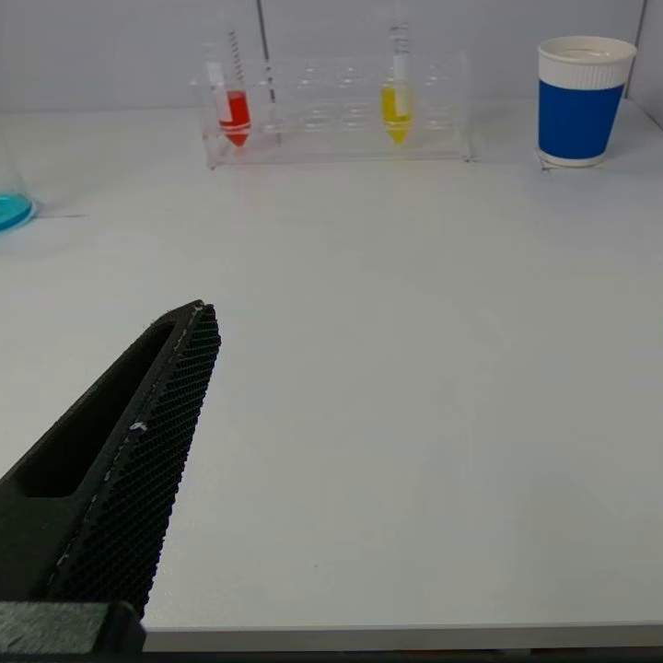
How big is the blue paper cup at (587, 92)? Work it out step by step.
True size: about 11.0 cm
Edge pixels: (586, 166), (588, 37)
Size in pixels = sqrt((588 - 586)^2 + (166 - 37)^2) = 129 px
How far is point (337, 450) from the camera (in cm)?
27.5
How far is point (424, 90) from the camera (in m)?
0.509
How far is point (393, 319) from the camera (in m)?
0.354
